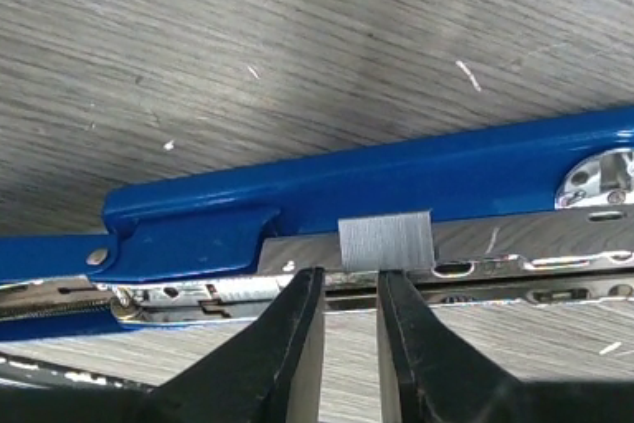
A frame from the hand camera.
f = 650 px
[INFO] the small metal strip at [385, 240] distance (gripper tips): 0.015 metres
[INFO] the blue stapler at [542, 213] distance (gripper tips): 0.046 metres
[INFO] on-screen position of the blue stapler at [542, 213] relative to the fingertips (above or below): above
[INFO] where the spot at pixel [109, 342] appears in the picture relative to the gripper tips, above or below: below
